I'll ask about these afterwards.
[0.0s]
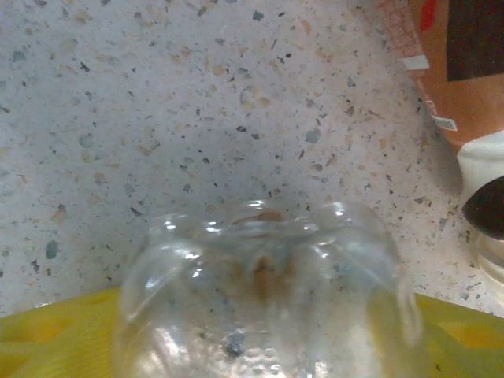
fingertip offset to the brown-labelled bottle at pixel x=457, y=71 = Right 43 millimetres; up 66 millimetres; forward 3 millimetres
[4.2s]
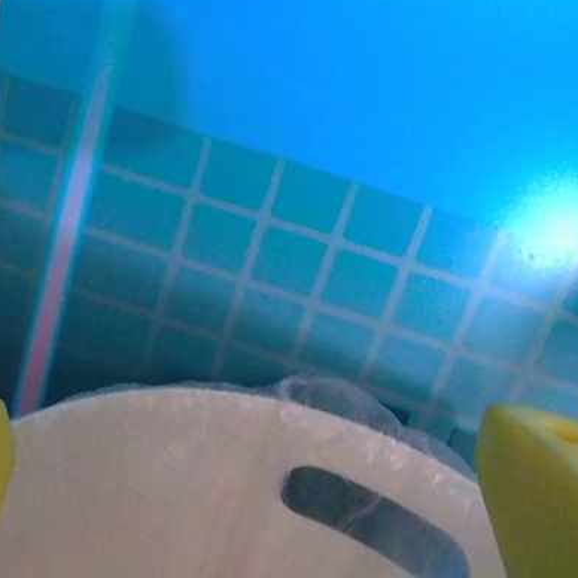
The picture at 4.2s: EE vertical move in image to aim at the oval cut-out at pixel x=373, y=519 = Down
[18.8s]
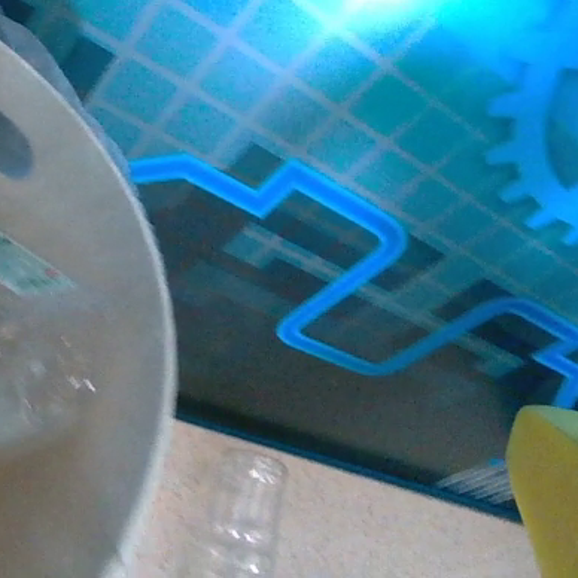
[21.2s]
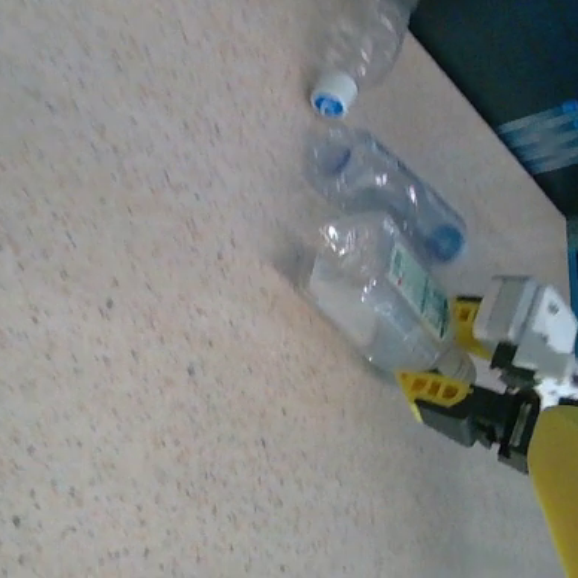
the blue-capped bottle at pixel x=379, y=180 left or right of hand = Right
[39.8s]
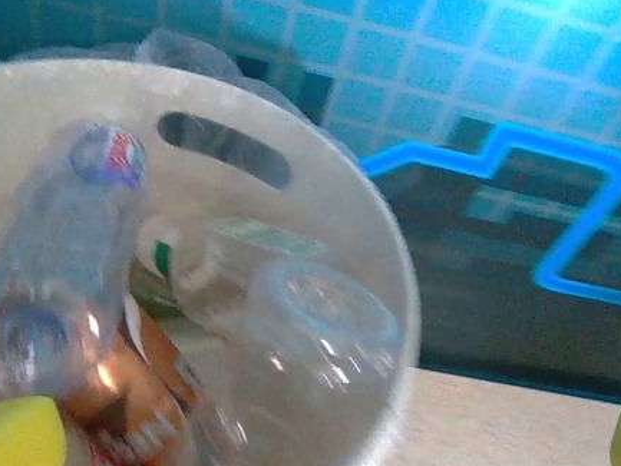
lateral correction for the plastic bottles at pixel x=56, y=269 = Left 112 millimetres
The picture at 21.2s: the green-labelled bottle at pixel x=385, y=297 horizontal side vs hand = Right
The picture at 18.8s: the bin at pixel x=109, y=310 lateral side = Left
